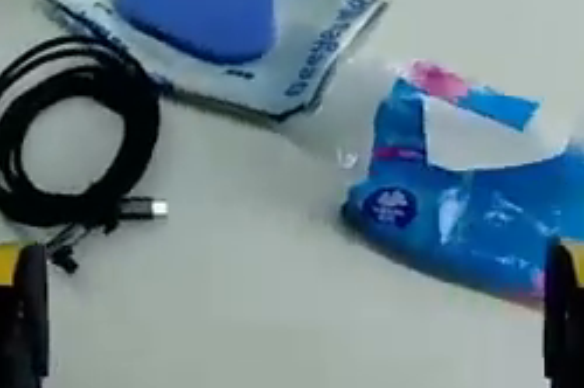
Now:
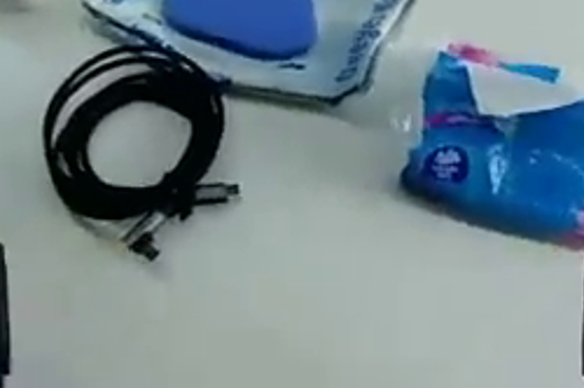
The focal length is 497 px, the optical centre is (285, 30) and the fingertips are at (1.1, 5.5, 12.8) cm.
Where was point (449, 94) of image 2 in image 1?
[402, 127]
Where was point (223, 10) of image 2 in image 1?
[177, 3]
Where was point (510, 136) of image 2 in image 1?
[468, 179]
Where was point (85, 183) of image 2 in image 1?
[13, 185]
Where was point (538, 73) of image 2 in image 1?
[505, 114]
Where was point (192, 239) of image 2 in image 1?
[115, 254]
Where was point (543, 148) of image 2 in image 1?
[504, 194]
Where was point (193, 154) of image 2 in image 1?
[123, 162]
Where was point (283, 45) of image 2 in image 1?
[236, 48]
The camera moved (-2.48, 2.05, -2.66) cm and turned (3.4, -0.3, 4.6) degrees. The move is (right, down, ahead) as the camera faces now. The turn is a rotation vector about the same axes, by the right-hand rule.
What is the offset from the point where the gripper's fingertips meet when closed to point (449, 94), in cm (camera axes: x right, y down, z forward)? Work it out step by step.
In image 1: (402, 127)
Lens distortion: small
Without the rotation = (402, 127) rotated by (-3.4, 0.3, -4.6) degrees = (415, 148)
Disparity in y = 148 - 94 = 54 px
Pixels from centre = 148 - 30 = 118 px
Depth = (focal length * move down - pixels from centre * move ahead) / disparity = (497 * 2.05 - 118 * (-2.66)) / 54 = (1018.85 - (-313.88)) / 54 = 1332.73 / 54 = 24.7 cm
Right of the camera: about 8.5 cm
Down from the camera: about 3.3 cm
Offset = (right, down, depth) - fingertips = (8.5, 3.3, 24.7) - (1.1, 5.5, 12.8) = (7.4, -2.2, 11.9) cm
Between the fingers? no
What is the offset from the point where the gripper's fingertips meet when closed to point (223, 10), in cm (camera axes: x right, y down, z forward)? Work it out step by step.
In image 1: (177, 3)
Lens distortion: small
Without the rotation = (177, 3) rotated by (-3.4, 0.3, -4.6) degrees = (179, 41)
Disparity in x = 179 - 223 = -44 px
Pixels from centre = 179 - 285 = -106 px
Depth = (focal length * move right - pixels from centre * move ahead) / disparity = (497 * (-2.48) - (-106) * (-2.66)) / (-44) = (-1232.56 - 281.96) / (-44) = -1514.52 / (-44) = 34.4 cm
Right of the camera = (x - centre x) * depth / focal length = (223 - 285) * 34.4 / 497 = -4.3 cm
Down from the camera = (y - centre y) * depth / focal length = (10 - 30) * 34.4 / 497 = -1.4 cm
Offset = (right, down, depth) - fingertips = (-4.3, -1.4, 34.4) - (1.1, 5.5, 12.8) = (-5.4, -6.9, 21.6) cm
Between the fingers? no
